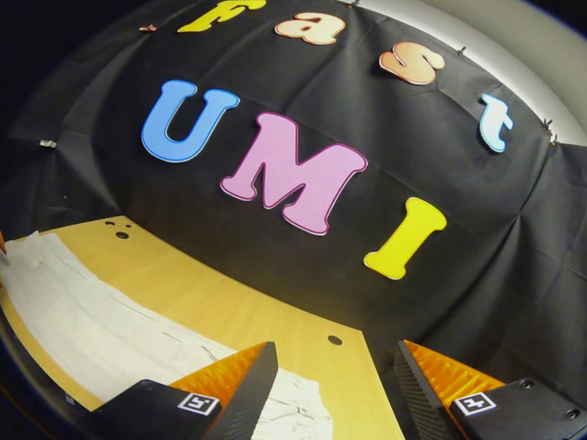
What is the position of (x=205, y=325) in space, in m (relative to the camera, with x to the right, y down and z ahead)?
(-0.246, 0.302, 0.549)

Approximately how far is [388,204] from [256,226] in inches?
16.70

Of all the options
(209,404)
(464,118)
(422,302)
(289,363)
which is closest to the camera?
(209,404)

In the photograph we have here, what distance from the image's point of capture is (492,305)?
629 millimetres

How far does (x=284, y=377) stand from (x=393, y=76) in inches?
41.13

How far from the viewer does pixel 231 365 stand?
0.332 feet

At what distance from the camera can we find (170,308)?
1.797ft

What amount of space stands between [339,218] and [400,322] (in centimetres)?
54.7

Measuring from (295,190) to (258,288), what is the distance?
43.3 cm

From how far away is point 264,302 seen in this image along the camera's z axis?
802 mm

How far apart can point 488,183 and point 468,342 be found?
0.697m

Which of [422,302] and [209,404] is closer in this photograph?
[209,404]

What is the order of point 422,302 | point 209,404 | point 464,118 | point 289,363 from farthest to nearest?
point 422,302
point 464,118
point 289,363
point 209,404

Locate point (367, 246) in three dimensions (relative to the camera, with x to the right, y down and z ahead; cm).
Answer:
(23.8, 9.8, 74.5)

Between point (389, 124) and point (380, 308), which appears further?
point (380, 308)

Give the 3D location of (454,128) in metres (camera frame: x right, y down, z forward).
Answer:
(0.528, -0.383, 0.636)

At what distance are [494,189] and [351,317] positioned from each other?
80.0cm

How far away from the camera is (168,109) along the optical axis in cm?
63.3

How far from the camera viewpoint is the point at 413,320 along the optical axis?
2.603 ft

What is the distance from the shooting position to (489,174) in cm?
65.2

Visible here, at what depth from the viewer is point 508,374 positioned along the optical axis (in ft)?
1.283

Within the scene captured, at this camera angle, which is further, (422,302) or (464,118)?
(422,302)

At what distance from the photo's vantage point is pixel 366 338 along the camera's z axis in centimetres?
84.7
